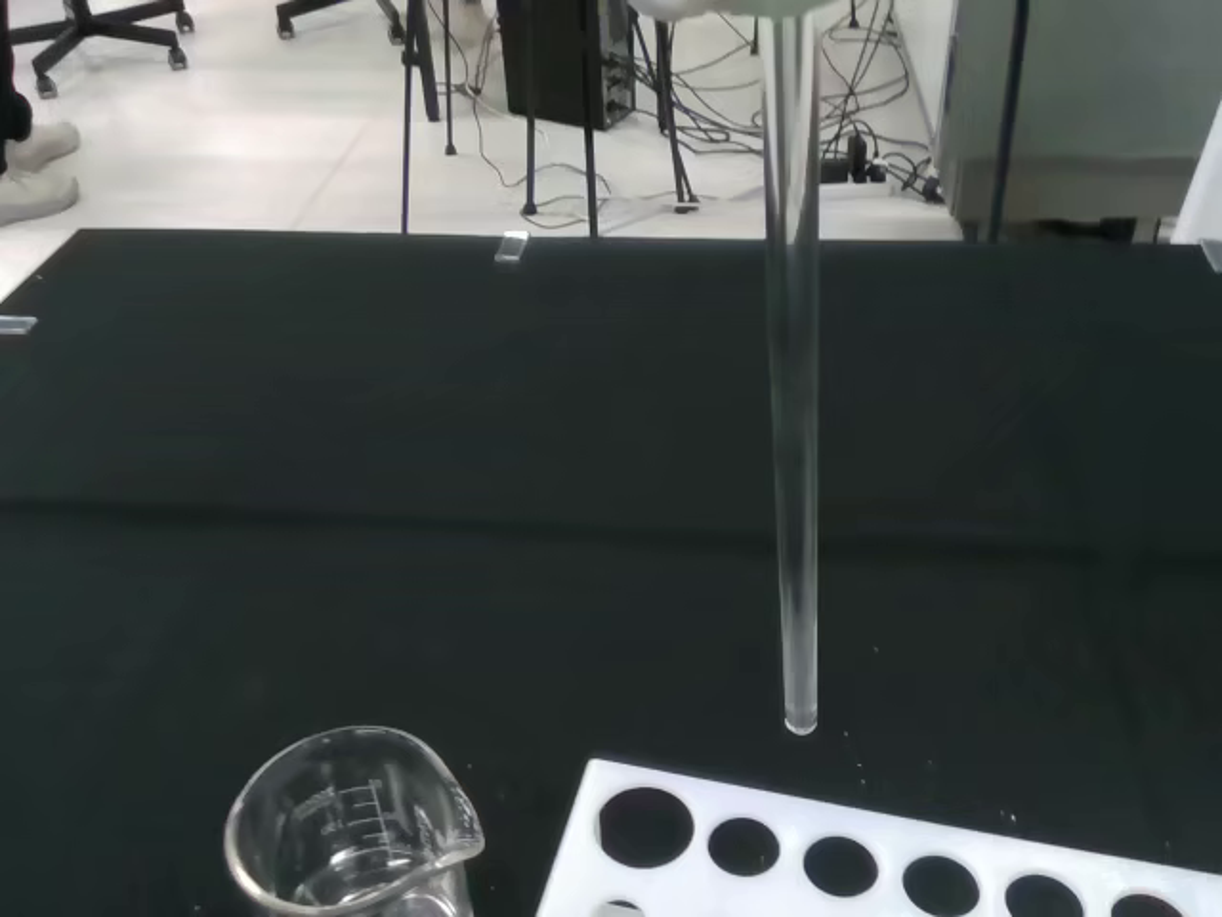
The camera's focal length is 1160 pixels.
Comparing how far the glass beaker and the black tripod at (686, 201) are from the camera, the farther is the black tripod.
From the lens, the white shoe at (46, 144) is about 278 centimetres away.
